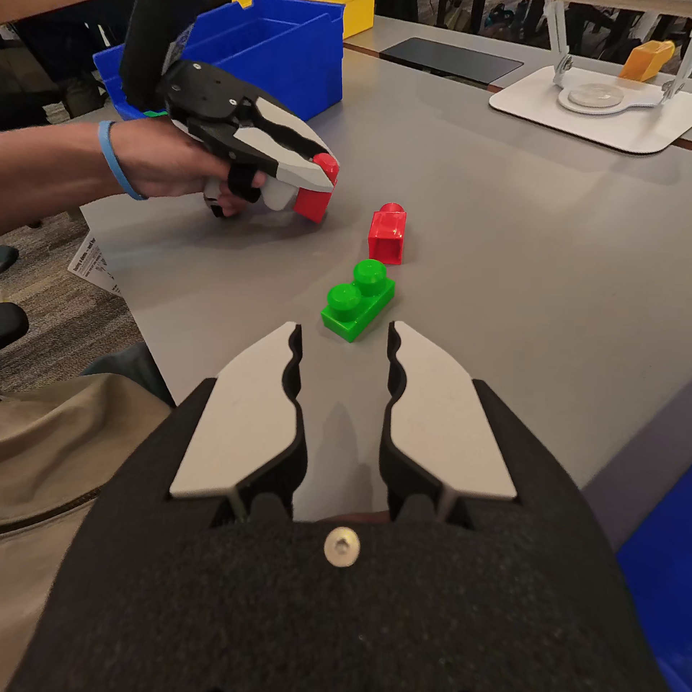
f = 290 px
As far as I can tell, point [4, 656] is 16.1 cm from the camera.
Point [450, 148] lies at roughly 37.6 cm from the camera.
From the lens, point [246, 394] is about 8.6 cm away.
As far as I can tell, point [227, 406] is 8.2 cm from the camera.
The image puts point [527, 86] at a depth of 43.1 cm.
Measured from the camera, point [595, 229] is 28.0 cm away.
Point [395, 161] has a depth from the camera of 37.5 cm.
